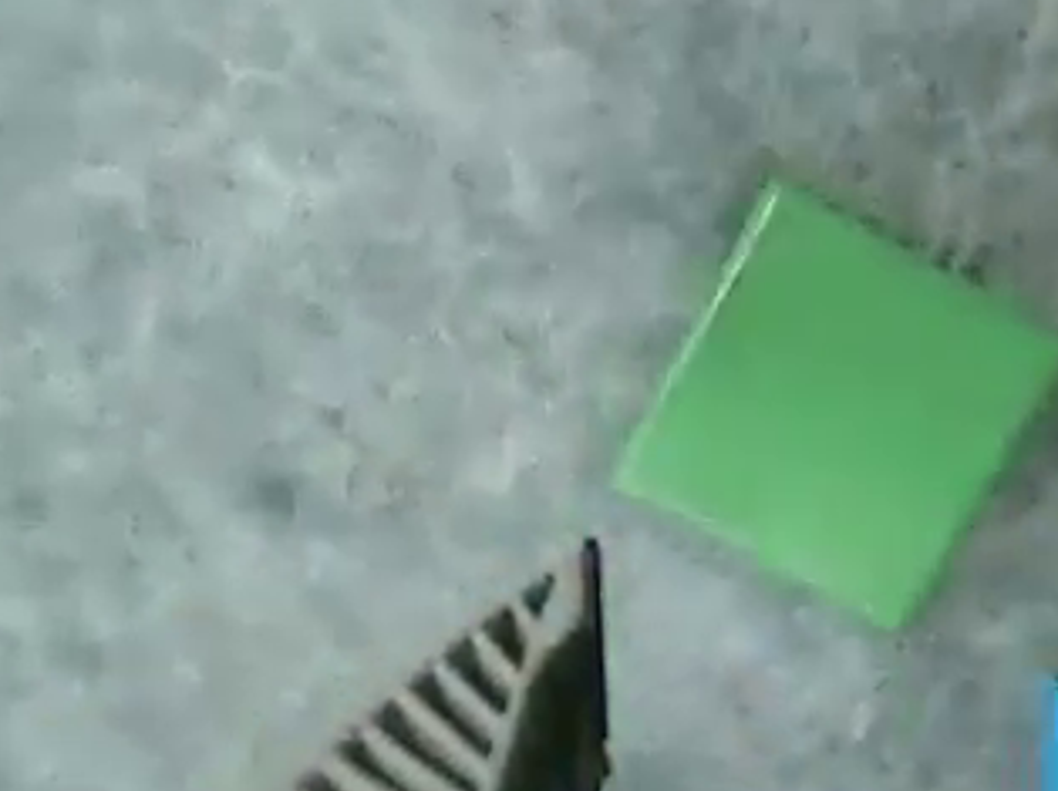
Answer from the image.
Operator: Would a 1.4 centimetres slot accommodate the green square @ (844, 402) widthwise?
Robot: no
